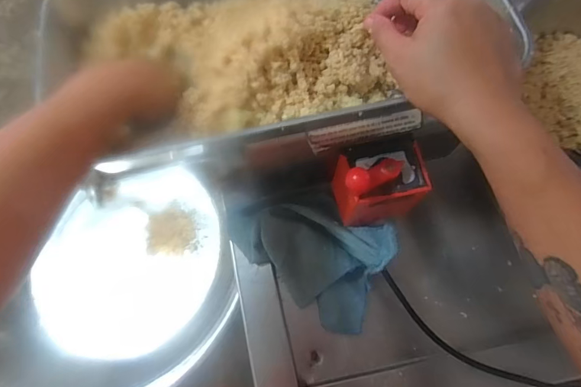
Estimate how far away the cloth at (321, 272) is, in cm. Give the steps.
Edges: (230, 198), (380, 272)
Physical size ≈ 21.1 cm
Size in pixels = √((380 − 230)² + (272 − 198)²) = 167 px
Focal length ≈ 390 px
Distance from the camera = focal length × physical size ÷ size in pixels = 390 × 21.1 ÷ 167 = 49.3 cm
